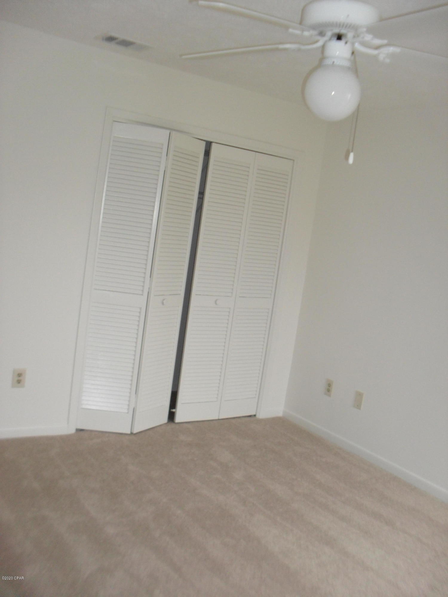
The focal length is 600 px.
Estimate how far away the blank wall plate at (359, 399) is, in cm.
431.0
